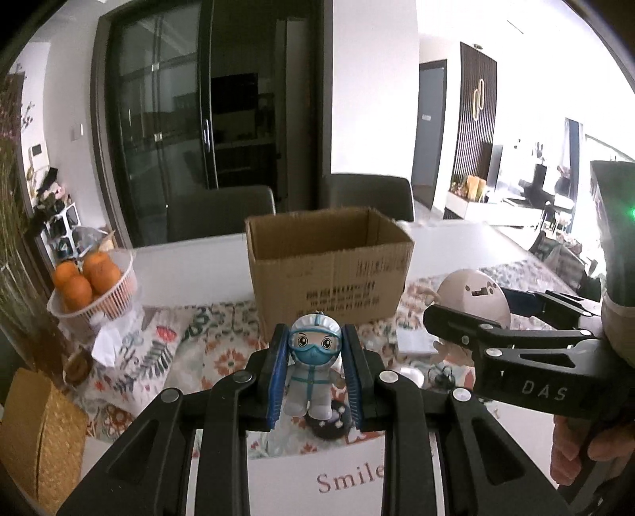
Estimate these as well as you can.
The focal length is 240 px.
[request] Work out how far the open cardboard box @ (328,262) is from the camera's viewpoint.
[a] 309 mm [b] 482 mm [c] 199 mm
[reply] a
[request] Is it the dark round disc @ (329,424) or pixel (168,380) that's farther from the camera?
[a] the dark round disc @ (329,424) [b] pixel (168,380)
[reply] b
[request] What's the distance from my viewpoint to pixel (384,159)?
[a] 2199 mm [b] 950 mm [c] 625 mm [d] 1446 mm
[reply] d
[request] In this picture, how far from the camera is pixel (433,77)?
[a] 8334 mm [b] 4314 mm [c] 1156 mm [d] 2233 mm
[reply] d
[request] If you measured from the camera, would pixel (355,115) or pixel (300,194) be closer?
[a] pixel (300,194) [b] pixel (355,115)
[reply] b
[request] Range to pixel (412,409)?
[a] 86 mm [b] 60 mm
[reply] b
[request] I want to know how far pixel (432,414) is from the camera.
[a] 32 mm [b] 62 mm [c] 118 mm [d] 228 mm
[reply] b
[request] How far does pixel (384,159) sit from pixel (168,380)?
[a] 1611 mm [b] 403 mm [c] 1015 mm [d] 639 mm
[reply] a
